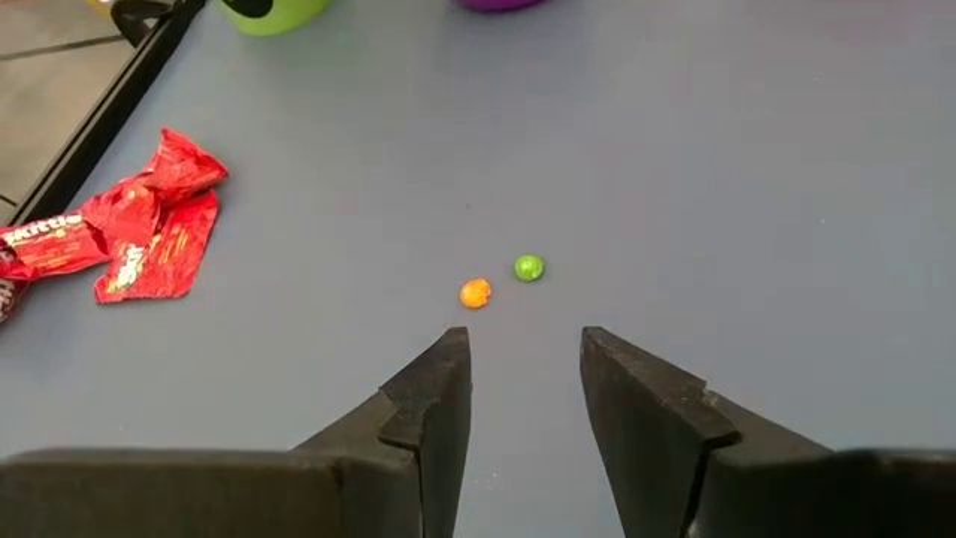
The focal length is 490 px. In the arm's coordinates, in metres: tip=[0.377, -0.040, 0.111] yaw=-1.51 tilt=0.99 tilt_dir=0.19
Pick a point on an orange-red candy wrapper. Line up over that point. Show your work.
Orange-red candy wrapper: pixel (154, 268)
Where the gripper would land: (561, 480)
Offset right in the image ≈ -0.251 m
Offset up in the image ≈ 0.139 m
Image right, in the arm's axes = (cos(yaw), sin(yaw)) = (cos(-1.51), sin(-1.51)) = (0.061, -0.998)
Image up, in the arm's axes = (-sin(yaw), cos(yaw)) = (0.998, 0.061)
Move = offset right × image right + offset up × image up = -0.251 × (0.061, -0.998) + 0.139 × (0.998, 0.061) = (0.123, 0.259) m
Target = tip + move = (0.377, -0.040) + (0.123, 0.259) = (0.500, 0.219) m
Distance to move = √(0.123² + 0.259²) = 0.287 m
Already lined up (within 0.02 m)? 0.287 ≥ 0.02, so no
